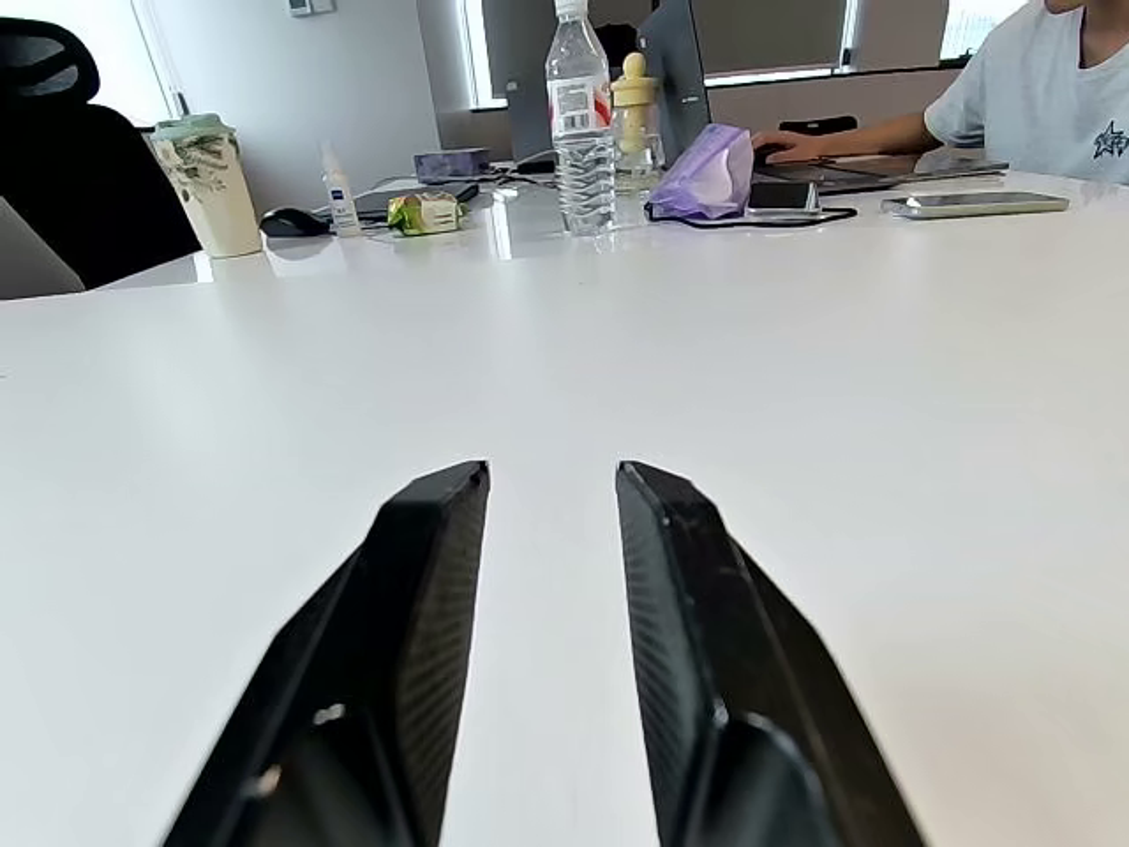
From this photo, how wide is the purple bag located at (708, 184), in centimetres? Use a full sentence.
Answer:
The purple bag located at (708, 184) measures 10.0 cm across.
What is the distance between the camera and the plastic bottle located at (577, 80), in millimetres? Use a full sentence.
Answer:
The camera sees the plastic bottle located at (577, 80) at a depth of 561 mm.
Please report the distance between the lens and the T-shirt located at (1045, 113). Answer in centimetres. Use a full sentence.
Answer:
The camera sees the T-shirt located at (1045, 113) at a depth of 82.4 cm.
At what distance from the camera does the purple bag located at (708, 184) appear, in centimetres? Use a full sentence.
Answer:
The camera is separated from the purple bag located at (708, 184) by 64.5 cm.
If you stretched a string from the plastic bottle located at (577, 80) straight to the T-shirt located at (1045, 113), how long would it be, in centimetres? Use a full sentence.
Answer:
The distance separating the plastic bottle located at (577, 80) and the T-shirt located at (1045, 113) is roughly 79.7 cm.
